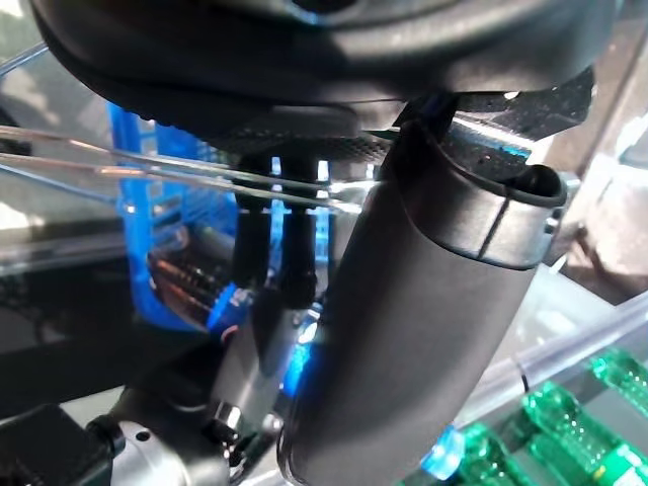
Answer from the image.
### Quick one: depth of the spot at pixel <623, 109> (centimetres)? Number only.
75.5

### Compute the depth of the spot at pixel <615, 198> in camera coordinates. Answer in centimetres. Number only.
94.1

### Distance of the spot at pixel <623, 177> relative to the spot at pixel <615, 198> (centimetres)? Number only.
6.3

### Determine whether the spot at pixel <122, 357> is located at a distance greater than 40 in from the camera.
Nope.

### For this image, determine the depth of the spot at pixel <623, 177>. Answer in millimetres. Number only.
917

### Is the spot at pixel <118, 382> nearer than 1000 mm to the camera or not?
Yep.

